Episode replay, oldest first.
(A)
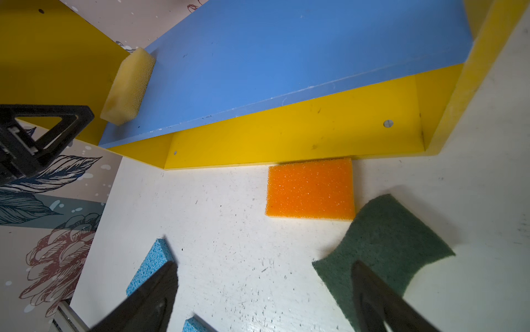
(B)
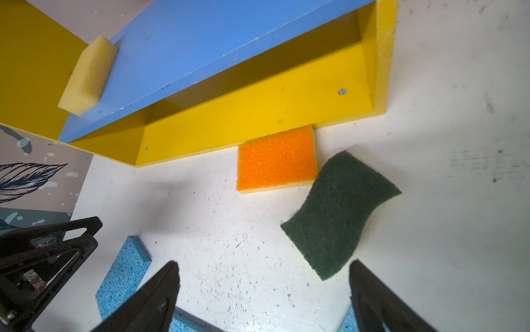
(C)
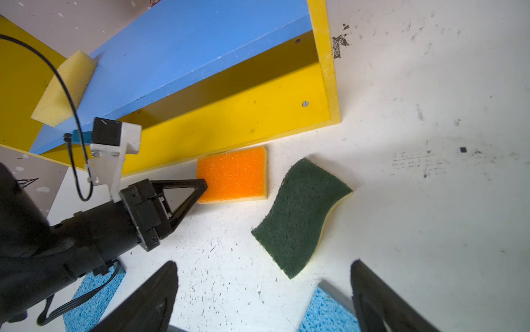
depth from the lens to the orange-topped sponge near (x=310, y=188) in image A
0.240 m

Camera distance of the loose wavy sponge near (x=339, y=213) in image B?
0.190 m

